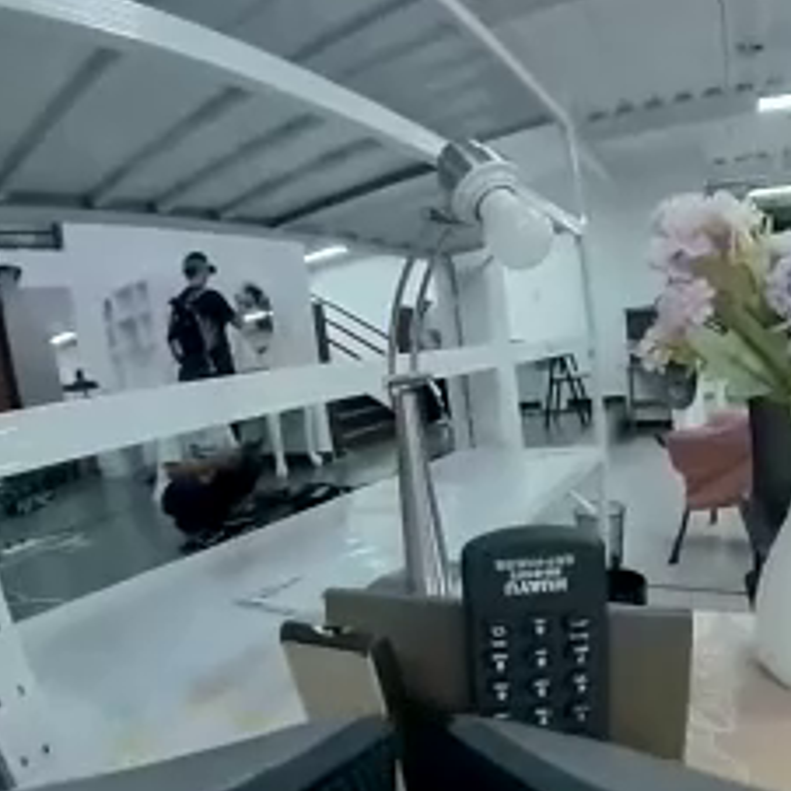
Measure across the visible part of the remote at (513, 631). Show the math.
Real span ≈ 5.0 cm
Opposite edges: (463, 631), (607, 631)
Span in the image = 607 - 463 = 144 px
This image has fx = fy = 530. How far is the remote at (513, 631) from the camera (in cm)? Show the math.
Distance = focal length * real span / span in the image = 530 * 5.0 / 144 = 18.4 cm
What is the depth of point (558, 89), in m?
3.29
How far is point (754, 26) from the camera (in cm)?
236.0
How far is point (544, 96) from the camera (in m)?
1.54
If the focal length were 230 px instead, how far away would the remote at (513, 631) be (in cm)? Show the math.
Distance = focal length * real span / span in the image = 230 * 5.0 / 144 = 8.0 cm
